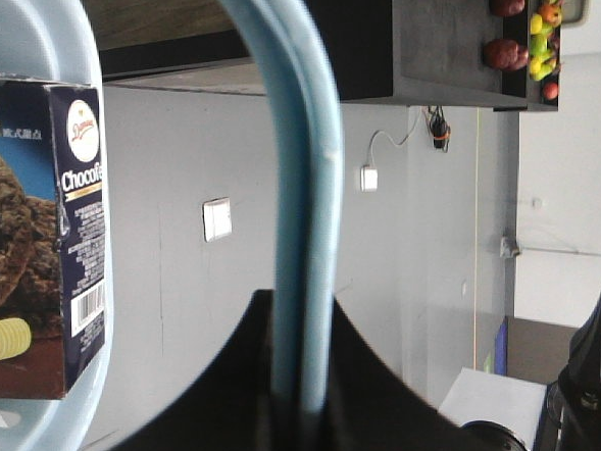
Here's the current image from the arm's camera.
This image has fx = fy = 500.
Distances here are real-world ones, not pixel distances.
* **line length point (188,206) to point (48,327):** 4 ft
* **point (164,135) distance from lens:** 4 ft
* **point (187,170) camera depth:** 4 ft
* **point (188,206) camera distance:** 4 ft
* **point (239,244) distance from lens:** 5 ft
